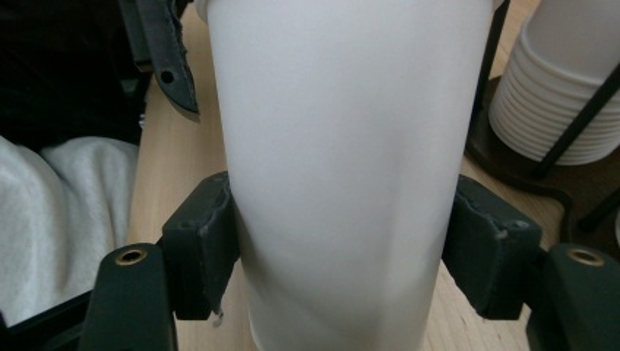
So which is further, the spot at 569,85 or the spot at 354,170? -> The spot at 569,85
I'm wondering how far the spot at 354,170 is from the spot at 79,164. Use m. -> Approximately 0.297 m
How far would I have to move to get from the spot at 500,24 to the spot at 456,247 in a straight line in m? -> Approximately 0.157 m
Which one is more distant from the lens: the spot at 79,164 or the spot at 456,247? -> The spot at 79,164
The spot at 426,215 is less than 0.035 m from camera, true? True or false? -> False
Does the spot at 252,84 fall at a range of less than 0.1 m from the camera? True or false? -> True
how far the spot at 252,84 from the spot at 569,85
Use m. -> Approximately 0.171 m
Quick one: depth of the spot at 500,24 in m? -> Approximately 0.177 m
